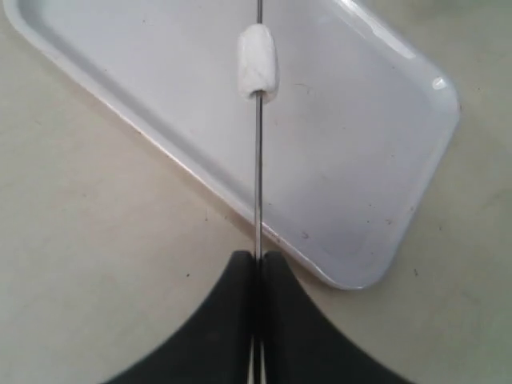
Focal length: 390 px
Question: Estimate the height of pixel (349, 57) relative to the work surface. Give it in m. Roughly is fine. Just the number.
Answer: 0.00

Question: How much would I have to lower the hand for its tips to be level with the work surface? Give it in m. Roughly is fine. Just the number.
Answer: 0.09

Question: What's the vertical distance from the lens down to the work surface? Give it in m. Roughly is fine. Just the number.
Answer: 0.20

